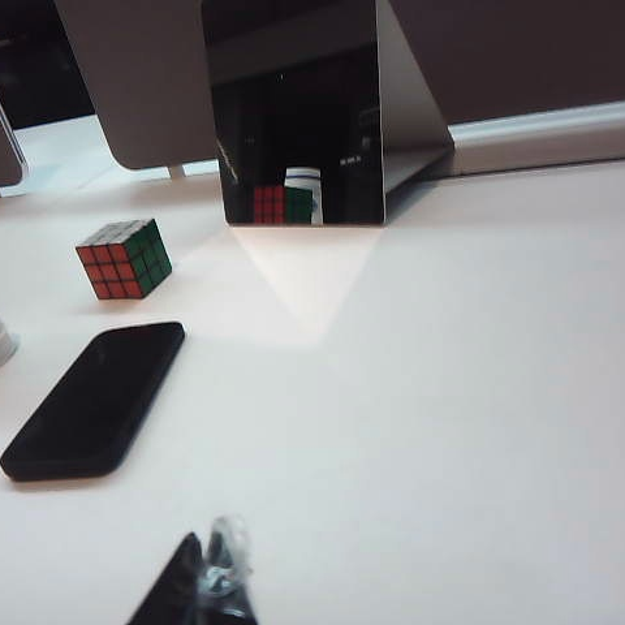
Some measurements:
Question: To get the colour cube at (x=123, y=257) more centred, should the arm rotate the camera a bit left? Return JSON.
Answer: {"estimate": "yes"}

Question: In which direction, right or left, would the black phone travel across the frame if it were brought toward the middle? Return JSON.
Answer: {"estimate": "right"}

